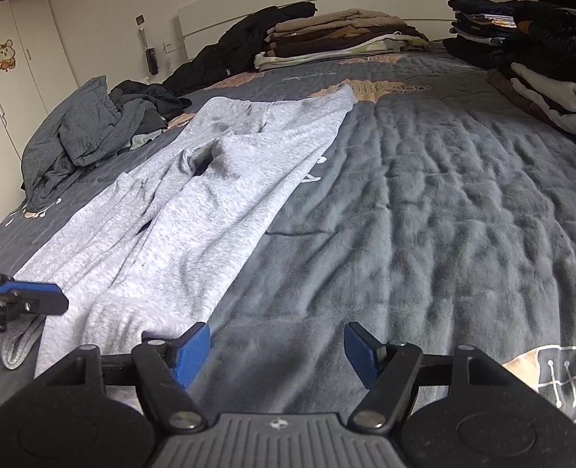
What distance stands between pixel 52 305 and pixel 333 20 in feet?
4.46

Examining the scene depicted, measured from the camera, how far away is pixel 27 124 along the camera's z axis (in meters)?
1.57

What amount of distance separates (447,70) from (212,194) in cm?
78.1

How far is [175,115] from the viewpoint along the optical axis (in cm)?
84.9

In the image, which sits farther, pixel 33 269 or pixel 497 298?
pixel 33 269

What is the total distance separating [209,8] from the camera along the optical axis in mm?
1441

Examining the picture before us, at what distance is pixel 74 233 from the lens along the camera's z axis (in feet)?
1.14

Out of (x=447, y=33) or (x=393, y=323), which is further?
(x=447, y=33)

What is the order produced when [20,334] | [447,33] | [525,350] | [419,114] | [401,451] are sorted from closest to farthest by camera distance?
[401,451] → [525,350] → [20,334] → [419,114] → [447,33]

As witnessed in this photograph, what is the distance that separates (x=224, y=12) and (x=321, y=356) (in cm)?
188.9

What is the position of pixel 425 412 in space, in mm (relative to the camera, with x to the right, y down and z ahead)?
(29, 37, 54)

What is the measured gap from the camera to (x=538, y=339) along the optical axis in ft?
0.44

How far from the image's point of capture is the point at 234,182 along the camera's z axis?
12.48 inches

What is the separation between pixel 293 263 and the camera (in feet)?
0.81

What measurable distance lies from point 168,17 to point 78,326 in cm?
212.2

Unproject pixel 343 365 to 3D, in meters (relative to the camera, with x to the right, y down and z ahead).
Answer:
(0.032, 0.074, 0.165)

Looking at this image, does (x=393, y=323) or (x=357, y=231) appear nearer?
(x=393, y=323)

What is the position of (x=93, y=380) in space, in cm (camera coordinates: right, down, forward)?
(-4.8, 3.6, 6.1)

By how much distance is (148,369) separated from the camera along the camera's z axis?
71mm

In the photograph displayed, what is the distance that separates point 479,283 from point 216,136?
0.48 metres

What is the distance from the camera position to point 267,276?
240mm

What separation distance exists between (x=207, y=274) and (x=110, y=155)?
1.896ft

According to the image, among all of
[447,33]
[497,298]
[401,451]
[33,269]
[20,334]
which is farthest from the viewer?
[447,33]
